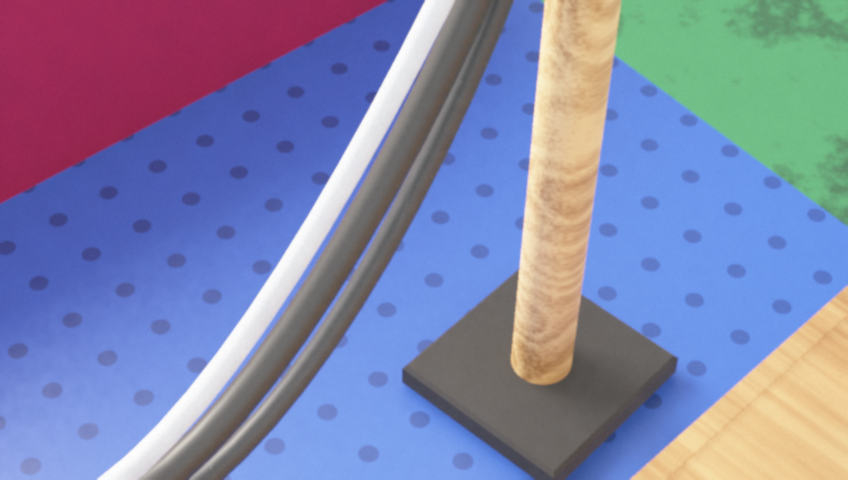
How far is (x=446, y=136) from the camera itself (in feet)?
2.119

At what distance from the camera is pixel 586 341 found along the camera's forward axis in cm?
85.9

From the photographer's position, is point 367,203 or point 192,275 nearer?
point 367,203

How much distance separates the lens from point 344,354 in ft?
2.850

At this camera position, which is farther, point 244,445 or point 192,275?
point 192,275

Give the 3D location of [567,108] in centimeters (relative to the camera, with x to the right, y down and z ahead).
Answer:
(5.8, -5.4, 70.5)

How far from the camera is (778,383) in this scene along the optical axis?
595mm

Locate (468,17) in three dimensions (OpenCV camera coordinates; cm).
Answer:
(1.6, -7.9, 61.2)

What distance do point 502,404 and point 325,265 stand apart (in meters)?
0.222

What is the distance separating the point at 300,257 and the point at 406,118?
0.064 metres

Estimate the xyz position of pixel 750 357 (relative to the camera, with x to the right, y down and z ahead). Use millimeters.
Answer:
(164, 59, 873)

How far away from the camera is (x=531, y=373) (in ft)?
2.741

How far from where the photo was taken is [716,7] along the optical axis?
2.262 meters

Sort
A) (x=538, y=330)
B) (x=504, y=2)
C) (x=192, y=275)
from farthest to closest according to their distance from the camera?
(x=192, y=275), (x=538, y=330), (x=504, y=2)

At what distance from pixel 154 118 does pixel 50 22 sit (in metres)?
0.112

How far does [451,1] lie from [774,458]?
18.9 centimetres

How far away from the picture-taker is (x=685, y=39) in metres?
2.218

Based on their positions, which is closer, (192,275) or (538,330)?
(538,330)

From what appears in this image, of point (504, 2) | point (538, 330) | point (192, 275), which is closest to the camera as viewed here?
point (504, 2)

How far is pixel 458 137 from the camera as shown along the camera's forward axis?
97.6 cm

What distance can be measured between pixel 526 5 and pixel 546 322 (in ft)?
1.012

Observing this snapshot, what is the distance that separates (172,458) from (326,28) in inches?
18.07

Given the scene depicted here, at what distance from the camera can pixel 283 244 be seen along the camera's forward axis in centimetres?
91.8
